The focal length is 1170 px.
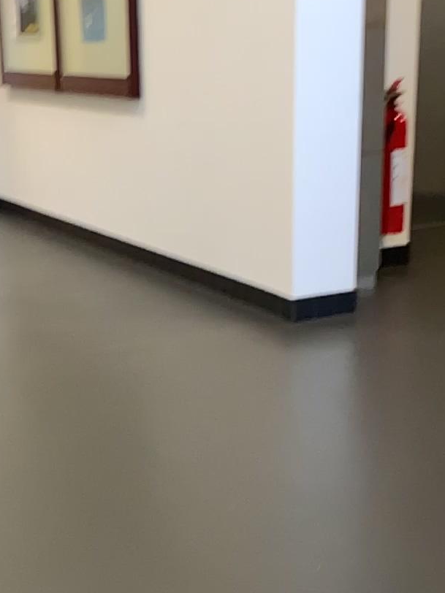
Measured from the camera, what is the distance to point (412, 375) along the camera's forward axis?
393 centimetres

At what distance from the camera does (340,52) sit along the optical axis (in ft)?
14.9

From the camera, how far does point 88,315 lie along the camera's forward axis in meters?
4.74

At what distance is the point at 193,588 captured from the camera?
8.12ft

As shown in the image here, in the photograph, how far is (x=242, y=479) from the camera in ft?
10.1

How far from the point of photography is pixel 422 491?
3.00m

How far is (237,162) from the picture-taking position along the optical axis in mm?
4783

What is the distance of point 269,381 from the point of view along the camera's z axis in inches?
153
